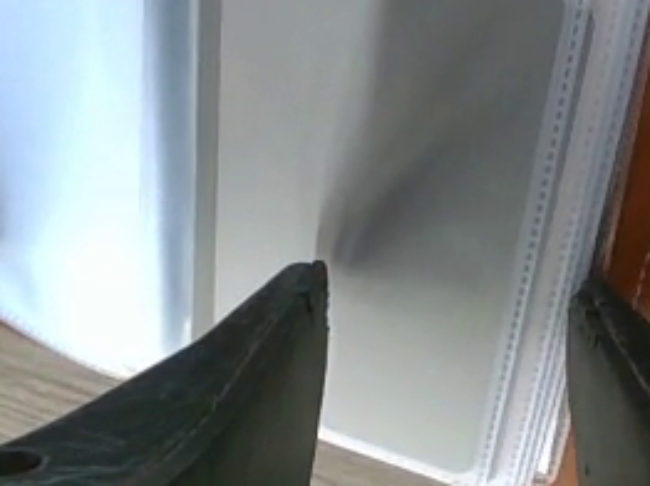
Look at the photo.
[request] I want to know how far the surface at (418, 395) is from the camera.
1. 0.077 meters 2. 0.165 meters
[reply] 2
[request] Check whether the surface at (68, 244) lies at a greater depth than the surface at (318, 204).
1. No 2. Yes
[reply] 2
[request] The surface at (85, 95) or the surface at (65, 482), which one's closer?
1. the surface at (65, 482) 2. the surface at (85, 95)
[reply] 1
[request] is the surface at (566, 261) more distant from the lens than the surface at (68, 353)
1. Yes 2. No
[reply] 2
